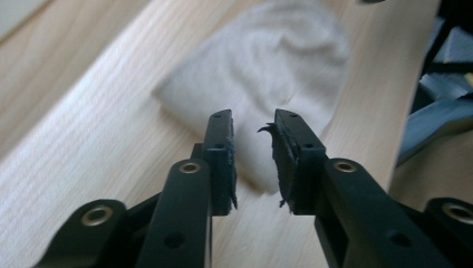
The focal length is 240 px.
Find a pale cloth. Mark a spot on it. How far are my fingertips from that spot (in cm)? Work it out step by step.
Where the fingertips would meet: at (257, 150), depth: about 11.4 cm
Pale cloth: at (268, 84), depth: about 16.3 cm
Forward = object depth - fingertip depth = 16.3 - 11.4 = 4.9 cm
Right of the fingertips: about 1.2 cm
Down from the fingertips: about -4.1 cm
Distance = sqrt(forward^2 + right^2 + down^2) = sqrt(4.9^2 + 1.2^2 + (-4.1)^2) = 6.5 cm
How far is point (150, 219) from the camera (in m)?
0.069
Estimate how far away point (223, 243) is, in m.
0.130
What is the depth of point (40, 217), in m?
0.115
